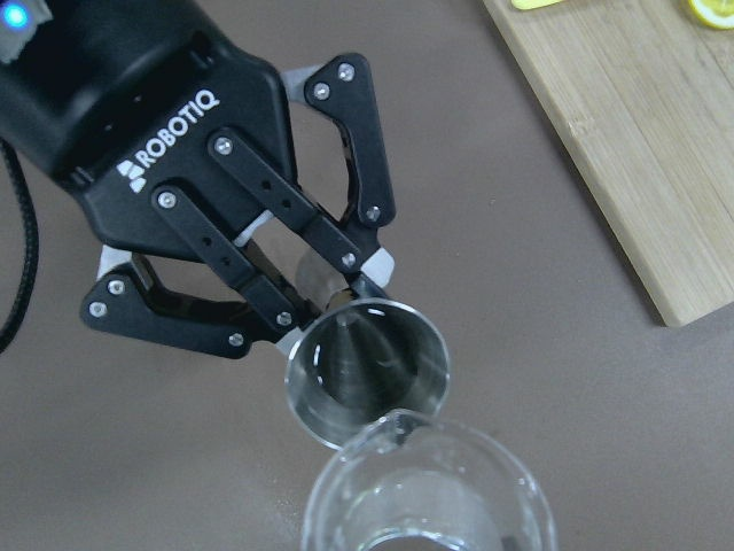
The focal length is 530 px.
Behind the surface at <256, 330>, at a greater camera distance, sits the surface at <322, 184>, by 192mm.
The camera is separated from the surface at <103, 383> by 372mm.
For the surface at <85, 481> versus the surface at <143, 204>, closer to the camera is the surface at <143, 204>.
